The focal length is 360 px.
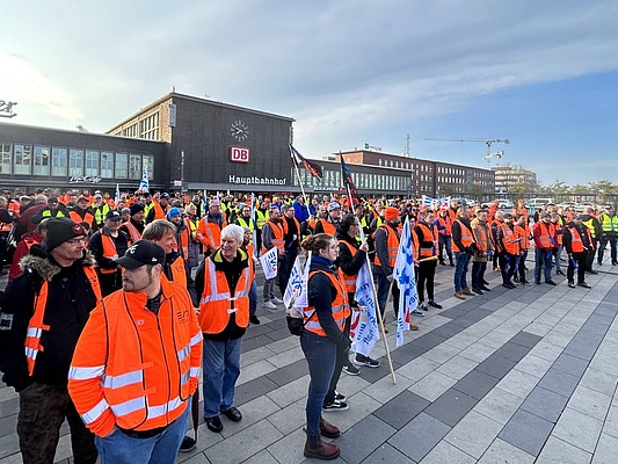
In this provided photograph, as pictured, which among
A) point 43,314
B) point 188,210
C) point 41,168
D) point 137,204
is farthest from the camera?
point 41,168

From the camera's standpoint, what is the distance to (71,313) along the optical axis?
2445 millimetres

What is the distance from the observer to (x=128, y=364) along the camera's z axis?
77.9 inches

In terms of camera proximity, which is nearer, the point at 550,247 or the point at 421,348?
the point at 421,348

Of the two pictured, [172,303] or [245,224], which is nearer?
[172,303]

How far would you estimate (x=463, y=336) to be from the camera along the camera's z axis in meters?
6.14

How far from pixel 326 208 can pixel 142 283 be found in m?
8.28

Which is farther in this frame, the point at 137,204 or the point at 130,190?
the point at 130,190

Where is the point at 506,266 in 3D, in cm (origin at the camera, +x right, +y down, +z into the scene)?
(552, 96, 994)

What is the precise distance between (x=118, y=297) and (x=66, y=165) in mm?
44051

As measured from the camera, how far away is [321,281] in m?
3.08

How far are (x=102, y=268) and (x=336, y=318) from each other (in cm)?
322

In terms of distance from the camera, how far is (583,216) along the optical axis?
13.1 metres

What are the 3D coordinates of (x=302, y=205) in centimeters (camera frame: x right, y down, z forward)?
(-28, -109, 1502)

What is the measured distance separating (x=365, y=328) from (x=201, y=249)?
8681 mm

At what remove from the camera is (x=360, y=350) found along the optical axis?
458 centimetres

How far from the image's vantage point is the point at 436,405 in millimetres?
4096

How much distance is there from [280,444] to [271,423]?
336 mm

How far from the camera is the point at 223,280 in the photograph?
11.4 feet

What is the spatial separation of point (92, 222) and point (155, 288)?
25.4 ft

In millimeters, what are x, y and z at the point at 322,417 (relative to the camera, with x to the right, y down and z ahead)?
(151, 1953, 3790)

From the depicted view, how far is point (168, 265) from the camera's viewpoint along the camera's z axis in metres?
4.05

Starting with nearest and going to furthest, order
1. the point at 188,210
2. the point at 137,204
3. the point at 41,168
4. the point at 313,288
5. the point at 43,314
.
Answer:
the point at 43,314
the point at 313,288
the point at 137,204
the point at 188,210
the point at 41,168
